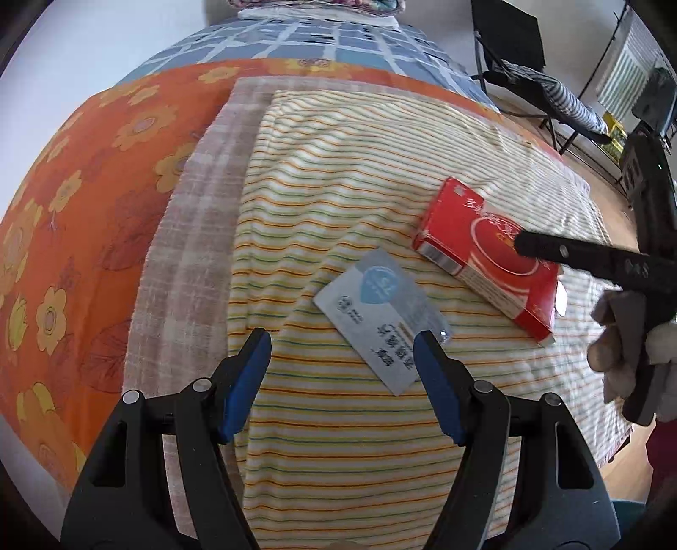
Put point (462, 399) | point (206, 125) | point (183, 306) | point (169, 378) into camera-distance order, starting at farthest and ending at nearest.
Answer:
point (206, 125)
point (183, 306)
point (169, 378)
point (462, 399)

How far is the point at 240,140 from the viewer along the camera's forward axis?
208mm

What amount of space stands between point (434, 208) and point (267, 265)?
0.12 meters

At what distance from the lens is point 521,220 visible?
0.721ft

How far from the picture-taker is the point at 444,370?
0.269 feet

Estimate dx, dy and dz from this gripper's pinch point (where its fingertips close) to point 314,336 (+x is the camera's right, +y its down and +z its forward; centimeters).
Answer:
(-1.4, 0.4, 1.1)

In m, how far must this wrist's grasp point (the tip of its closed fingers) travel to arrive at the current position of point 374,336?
0.03

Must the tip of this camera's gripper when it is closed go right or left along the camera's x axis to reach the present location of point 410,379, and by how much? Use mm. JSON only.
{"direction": "right", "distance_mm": 42}

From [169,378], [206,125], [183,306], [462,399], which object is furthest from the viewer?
[206,125]

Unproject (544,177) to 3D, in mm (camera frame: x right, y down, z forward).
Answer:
(307, -134, 284)

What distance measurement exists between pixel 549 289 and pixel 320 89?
1.020 ft

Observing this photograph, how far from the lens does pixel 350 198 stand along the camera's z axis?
0.19 metres

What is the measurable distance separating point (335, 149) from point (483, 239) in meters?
0.14

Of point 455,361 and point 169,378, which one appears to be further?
point 169,378

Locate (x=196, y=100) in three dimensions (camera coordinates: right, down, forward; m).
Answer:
(-0.193, -0.225, 0.259)

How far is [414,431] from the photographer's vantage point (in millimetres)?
126

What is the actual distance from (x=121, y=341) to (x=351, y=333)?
161mm

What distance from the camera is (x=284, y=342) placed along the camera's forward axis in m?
0.14

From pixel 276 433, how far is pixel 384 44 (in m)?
0.88

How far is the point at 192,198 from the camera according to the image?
17.5 centimetres

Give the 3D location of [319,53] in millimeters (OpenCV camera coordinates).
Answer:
(-45, -479, 438)

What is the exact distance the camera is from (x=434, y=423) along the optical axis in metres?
0.13

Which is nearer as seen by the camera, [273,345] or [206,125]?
[273,345]

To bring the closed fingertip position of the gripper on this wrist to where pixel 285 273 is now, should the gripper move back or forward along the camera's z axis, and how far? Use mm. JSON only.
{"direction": "forward", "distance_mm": 24}

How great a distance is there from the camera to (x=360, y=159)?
20.8 centimetres

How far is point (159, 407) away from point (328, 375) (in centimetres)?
9.1

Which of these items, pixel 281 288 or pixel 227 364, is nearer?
pixel 227 364
